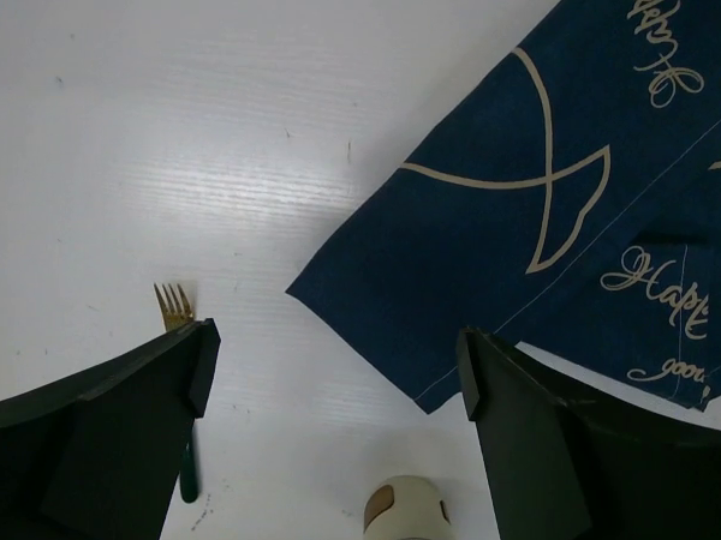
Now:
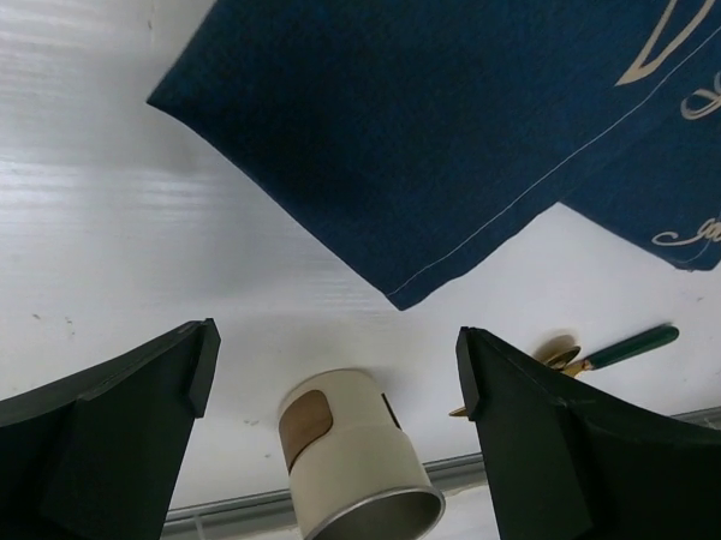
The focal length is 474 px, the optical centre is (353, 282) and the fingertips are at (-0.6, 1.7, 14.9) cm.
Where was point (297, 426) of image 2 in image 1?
[371, 507]
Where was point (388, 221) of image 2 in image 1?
[411, 352]
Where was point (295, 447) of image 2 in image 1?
[368, 520]
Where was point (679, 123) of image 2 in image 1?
[602, 293]
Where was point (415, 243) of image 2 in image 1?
[423, 365]
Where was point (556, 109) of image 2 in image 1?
[491, 288]
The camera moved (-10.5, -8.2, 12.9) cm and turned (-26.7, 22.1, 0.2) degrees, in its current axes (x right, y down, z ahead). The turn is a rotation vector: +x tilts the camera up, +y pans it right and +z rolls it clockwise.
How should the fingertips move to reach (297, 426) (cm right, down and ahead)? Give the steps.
Same point in image 1: (371, 507)
Lens distortion: small
Corrected for the turn = (371, 507) rotated by (26.7, -22.1, -0.2) degrees = (186, 275)
Parallax in y = 275 - 426 = -151 px
Pixels from centre = 275 - 282 = -7 px
Depth = (focal length · move down - pixels from centre · move ahead) / parallax = (474 · (-8.2) - (-7) · 12.9) / (-151) = (-3886.8 - (-90.3)) / (-151) = -3796.5 / (-151) = 25.1 cm
Right of the camera = (x - centre x) · depth / focal length = (297 - 353) · 25.1 / 474 = -3.0 cm
Down from the camera = (y - centre y) · depth / focal length = (426 - 282) · 25.1 / 474 = 7.6 cm
Offset = (right, down, depth) - fingertips = (-3.0, 7.6, 25.1) - (-0.6, 1.7, 14.9) = (-2.4, 5.9, 10.2) cm
If I closed now, would that point be between the fingertips? no
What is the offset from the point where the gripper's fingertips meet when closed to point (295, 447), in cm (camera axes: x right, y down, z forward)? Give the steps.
Same point in image 1: (368, 520)
Lens distortion: small
Corrected for the turn = (368, 520) rotated by (26.7, -22.1, -0.2) degrees = (184, 286)
Parallax in y = 286 - 447 = -161 px
Pixels from centre = 286 - 282 = 4 px
Depth = (focal length · move down - pixels from centre · move ahead) / parallax = (474 · (-8.2) - 4 · 12.9) / (-161) = (-3886.8 - 51.6) / (-161) = -3938.4 / (-161) = 24.5 cm
Right of the camera = (x - centre x) · depth / focal length = (295 - 353) · 24.5 / 474 = -3.0 cm
Down from the camera = (y - centre y) · depth / focal length = (447 - 282) · 24.5 / 474 = 8.5 cm
Offset = (right, down, depth) - fingertips = (-3.0, 8.5, 24.5) - (-0.6, 1.7, 14.9) = (-2.4, 6.8, 9.6) cm
If I closed now, would that point be between the fingertips? no
